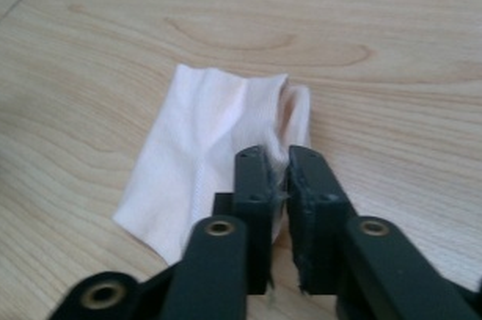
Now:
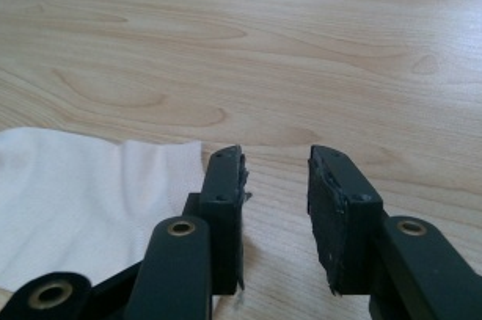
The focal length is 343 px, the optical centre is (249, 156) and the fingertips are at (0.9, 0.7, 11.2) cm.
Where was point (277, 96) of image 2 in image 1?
[433, 27]
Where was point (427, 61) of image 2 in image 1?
out of view
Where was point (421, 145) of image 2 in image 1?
out of view
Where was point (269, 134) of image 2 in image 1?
[428, 70]
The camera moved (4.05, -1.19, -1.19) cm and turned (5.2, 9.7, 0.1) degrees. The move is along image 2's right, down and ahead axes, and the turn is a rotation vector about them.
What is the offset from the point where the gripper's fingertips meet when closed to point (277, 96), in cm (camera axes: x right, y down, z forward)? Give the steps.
Same point in image 1: (433, 27)
Lens distortion: small
Corrected for the turn = (433, 27) rotated by (-5.2, -9.7, -0.1) degrees = (360, 69)
Shift in x = 360 - 277 = 83 px
Pixels from centre = 360 - 249 = 111 px
Depth = (focal length * move right - pixels from centre * move ahead) / shift = (343 * 4.05 - 111 * (-1.19)) / 83 = (1389.15 - (-132.09)) / 83 = 1521.24 / 83 = 18.3 cm
Right of the camera = (x - centre x) * depth / focal length = (277 - 249) * 18.3 / 343 = 1.5 cm
Down from the camera = (y - centre y) * depth / focal length = (96 - 156) * 18.3 / 343 = -3.2 cm
Offset = (right, down, depth) - fingertips = (1.5, -3.2, 18.3) - (0.9, 0.7, 11.2) = (0.6, -3.9, 7.1) cm
Between the fingers? no
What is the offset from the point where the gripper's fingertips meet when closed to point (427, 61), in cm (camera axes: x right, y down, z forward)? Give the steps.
Same point in image 1: out of view, so can't triangulate
Estimated depth ≈ 17.3 cm
Right of the camera = (x - centre x) * depth / focal length = (427 - 249) * 17.3 / 343 = 9.0 cm
Down from the camera = (y - centre y) * depth / focal length = (61 - 156) * 17.3 / 343 = -4.8 cm
Offset = (right, down, depth) - fingertips = (9.0, -4.8, 17.3) - (0.9, 0.7, 11.2) = (8.1, -5.5, 6.1) cm
Between the fingers? no
